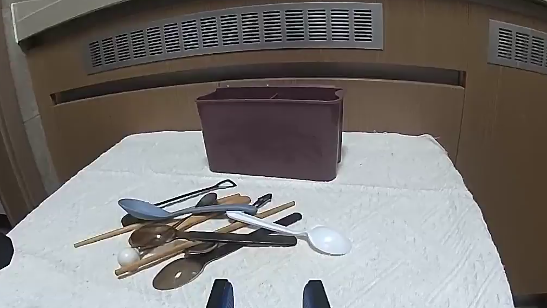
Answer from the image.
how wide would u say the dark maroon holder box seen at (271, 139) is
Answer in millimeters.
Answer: 184 mm.
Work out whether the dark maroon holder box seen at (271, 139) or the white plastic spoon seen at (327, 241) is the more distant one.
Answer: The dark maroon holder box.
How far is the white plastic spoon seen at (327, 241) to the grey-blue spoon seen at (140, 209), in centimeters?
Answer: 20.6 cm.
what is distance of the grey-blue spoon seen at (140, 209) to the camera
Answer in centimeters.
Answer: 35.5 cm.
